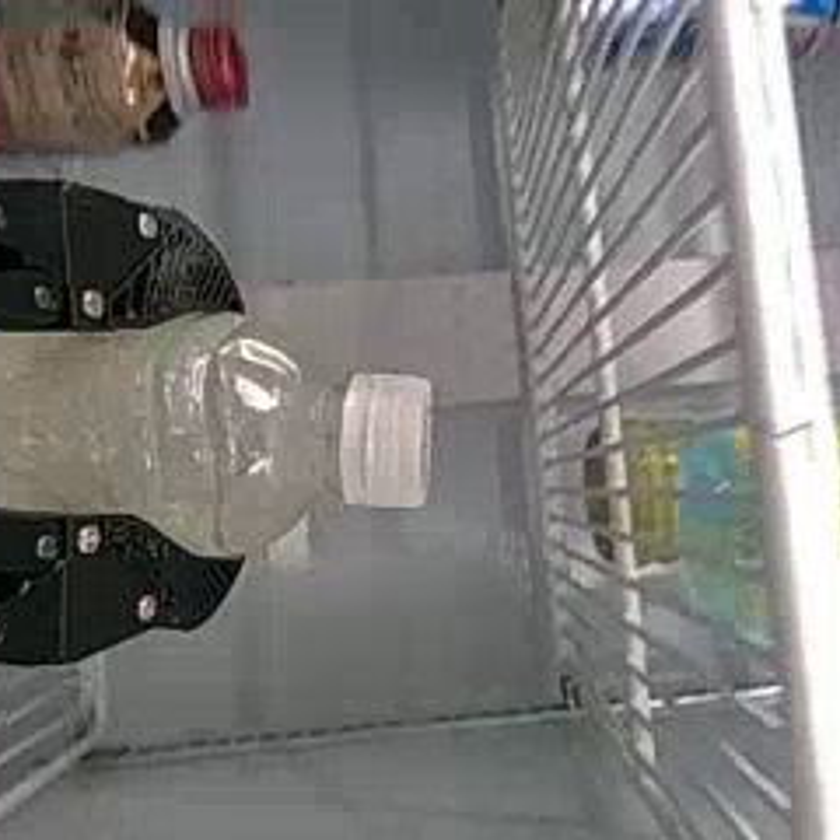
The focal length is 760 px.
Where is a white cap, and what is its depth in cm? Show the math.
Location: (390, 400)
Edges: (385, 376), (385, 505)
Apparent size = 505 − 376 = 129 px
Real size ≈ 2.7 cm
Distance from the camera = focal length × real size ÷ apparent size = 760 × 2.7 ÷ 129 = 15.9 cm
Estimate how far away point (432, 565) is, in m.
0.49
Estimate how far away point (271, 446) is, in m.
0.15
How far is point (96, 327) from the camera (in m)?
0.14
